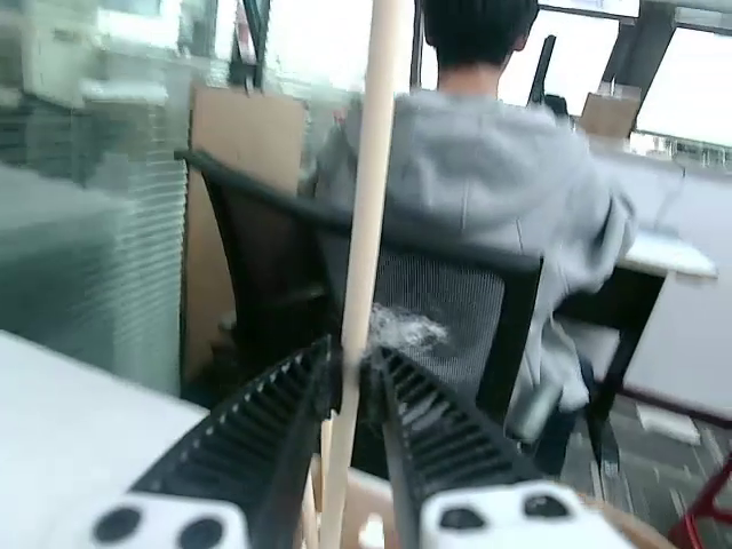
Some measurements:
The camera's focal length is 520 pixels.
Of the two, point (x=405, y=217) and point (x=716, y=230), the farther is point (x=716, y=230).
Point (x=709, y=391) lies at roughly 1.82 m from the camera.
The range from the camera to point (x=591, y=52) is 2.00 m.
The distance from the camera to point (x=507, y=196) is 0.63 m.
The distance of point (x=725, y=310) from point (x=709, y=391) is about 0.31 m.
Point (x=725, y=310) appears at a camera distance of 1.72 m.
